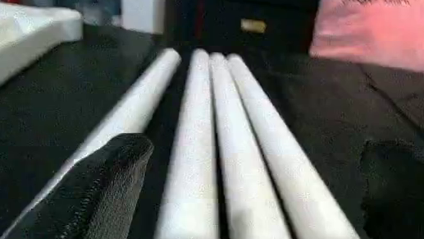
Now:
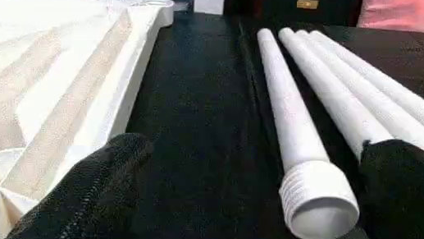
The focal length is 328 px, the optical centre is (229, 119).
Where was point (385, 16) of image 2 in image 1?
[335, 44]
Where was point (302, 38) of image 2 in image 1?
[209, 63]
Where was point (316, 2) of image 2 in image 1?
[262, 24]
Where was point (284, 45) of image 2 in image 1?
[187, 70]
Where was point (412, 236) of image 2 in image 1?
on the gripper
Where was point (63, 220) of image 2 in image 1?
on the gripper
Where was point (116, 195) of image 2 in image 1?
on the gripper
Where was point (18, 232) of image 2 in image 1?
on the gripper
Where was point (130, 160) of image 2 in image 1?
on the gripper
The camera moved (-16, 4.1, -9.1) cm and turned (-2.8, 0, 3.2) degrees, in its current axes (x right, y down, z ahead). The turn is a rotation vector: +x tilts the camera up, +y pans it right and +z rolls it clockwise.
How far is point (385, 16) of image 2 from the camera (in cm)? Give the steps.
Same point in image 1: (335, 44)
Lens distortion: small
Without the rotation = (335, 44) rotated by (2.8, 0, -3.2) degrees = (332, 21)
Shift in x = 332 - 385 = -53 px
Pixels from centre = 332 - 229 = 103 px
Depth = (focal length * move right - pixels from centre * move ahead) / shift = (328 * (-16) - 103 * (-9.1)) / (-53) = (-5248 - (-937.3)) / (-53) = -4310.7 / (-53) = 81.3 cm
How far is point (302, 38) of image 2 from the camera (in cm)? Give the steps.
Same point in image 1: (209, 63)
Lens distortion: small
Without the rotation = (209, 63) rotated by (2.8, 0, -3.2) degrees = (205, 48)
Shift in x = 205 - 302 = -97 px
Pixels from centre = 205 - 229 = -24 px
Depth = (focal length * move right - pixels from centre * move ahead) / shift = (328 * (-16) - (-24) * (-9.1)) / (-97) = (-5248 - 218.4) / (-97) = -5466.4 / (-97) = 56.4 cm
